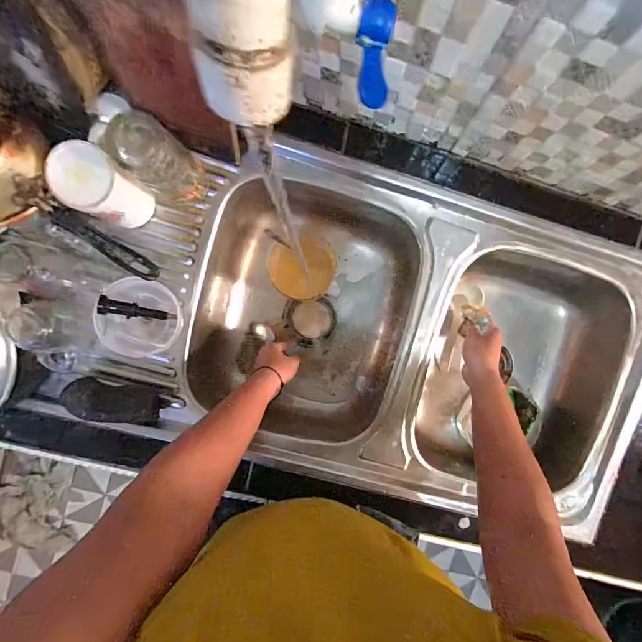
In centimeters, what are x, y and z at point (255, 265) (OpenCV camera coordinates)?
(-11.5, -9.7, 70.8)

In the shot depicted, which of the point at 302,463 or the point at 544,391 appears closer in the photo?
the point at 302,463

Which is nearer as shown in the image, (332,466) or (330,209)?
(332,466)

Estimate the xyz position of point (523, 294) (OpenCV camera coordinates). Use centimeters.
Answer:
(43.2, -5.2, 71.5)

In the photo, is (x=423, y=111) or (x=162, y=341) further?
(x=162, y=341)

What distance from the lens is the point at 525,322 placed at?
0.72m

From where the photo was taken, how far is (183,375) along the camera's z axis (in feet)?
1.96

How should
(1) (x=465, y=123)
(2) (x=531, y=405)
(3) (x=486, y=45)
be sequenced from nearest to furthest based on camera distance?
(3) (x=486, y=45)
(1) (x=465, y=123)
(2) (x=531, y=405)

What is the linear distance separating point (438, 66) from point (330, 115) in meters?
0.19

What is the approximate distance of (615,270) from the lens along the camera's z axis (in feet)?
1.84

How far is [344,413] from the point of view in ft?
2.35

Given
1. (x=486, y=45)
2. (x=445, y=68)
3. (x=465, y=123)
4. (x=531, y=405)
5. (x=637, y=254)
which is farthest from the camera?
(x=531, y=405)

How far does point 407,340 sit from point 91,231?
467 millimetres

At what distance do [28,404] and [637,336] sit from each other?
986 millimetres

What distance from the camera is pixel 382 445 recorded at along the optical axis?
0.57 metres

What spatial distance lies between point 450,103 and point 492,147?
102 mm

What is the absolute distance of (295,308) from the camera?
2.396 feet

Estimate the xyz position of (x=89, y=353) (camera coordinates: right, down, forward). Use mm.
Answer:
(-356, 57, 605)

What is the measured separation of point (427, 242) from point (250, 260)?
12.95 inches

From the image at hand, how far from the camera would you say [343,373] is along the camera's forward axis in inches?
28.45

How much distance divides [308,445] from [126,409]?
0.930ft

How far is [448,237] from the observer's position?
1.844 ft

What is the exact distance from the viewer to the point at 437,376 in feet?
2.27
